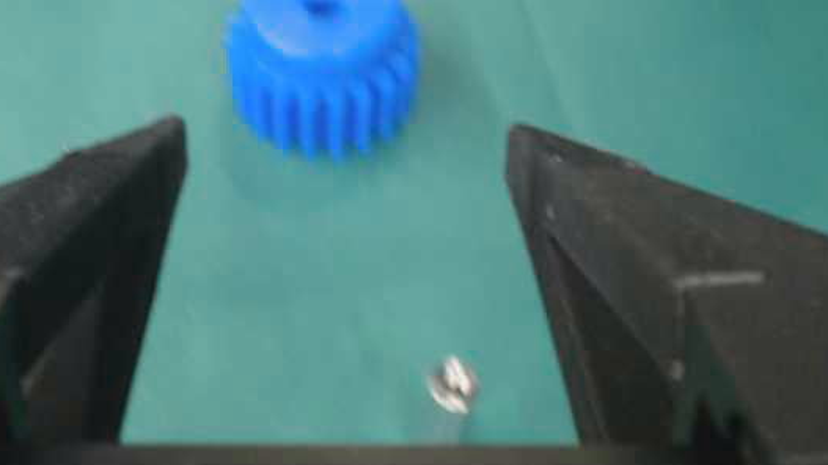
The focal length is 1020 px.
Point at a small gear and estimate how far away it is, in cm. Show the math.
Pixel: (321, 35)
Endpoints: (228, 66), (416, 44)
Span in the image = √((416 − 228)² + (66 − 44)²) = 189 px
True span ≈ 6.3 cm
Distance from the camera = focal length × true span ÷ span in the image = 1020 × 6.3 ÷ 189 = 34.0 cm
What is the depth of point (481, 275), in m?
0.316
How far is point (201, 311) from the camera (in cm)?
30.7
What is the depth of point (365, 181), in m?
0.339
